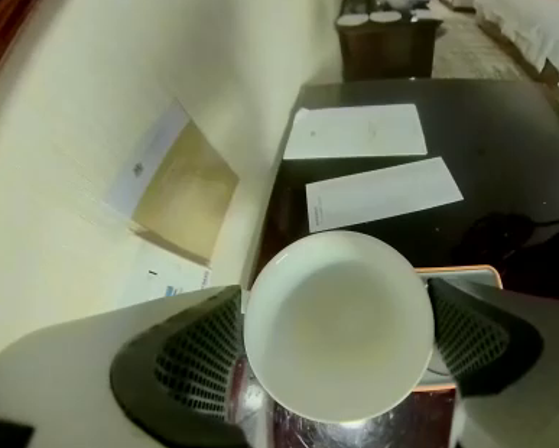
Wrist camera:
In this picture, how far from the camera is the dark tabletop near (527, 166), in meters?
0.169
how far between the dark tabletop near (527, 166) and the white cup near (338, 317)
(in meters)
0.333
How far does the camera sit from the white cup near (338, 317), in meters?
0.096
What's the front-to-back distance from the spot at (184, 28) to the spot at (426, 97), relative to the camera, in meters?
0.129
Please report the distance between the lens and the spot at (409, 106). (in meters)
0.281
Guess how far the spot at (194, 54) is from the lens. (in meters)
0.167
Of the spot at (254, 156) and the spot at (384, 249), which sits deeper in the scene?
spot at (254, 156)
